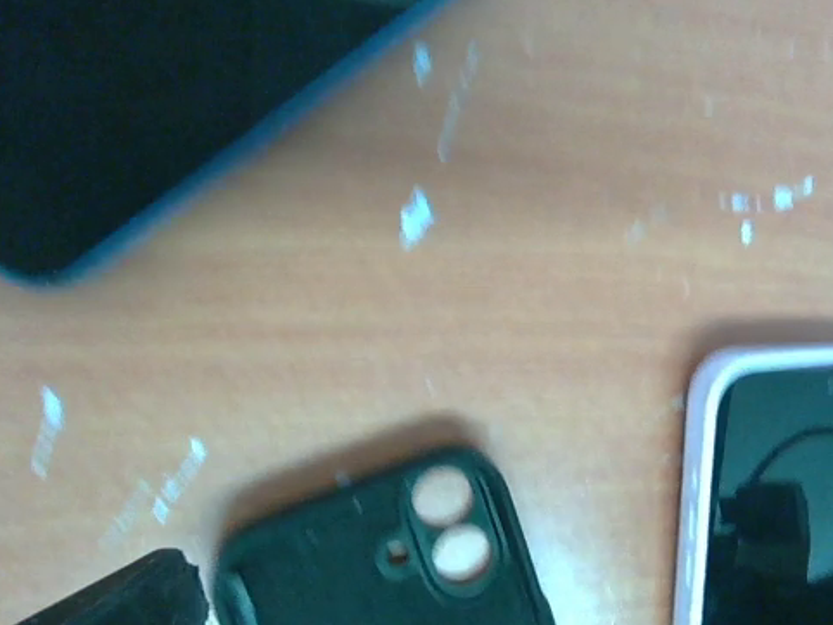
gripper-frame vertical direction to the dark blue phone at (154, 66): Up
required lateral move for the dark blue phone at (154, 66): Left
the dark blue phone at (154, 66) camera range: 138 millimetres
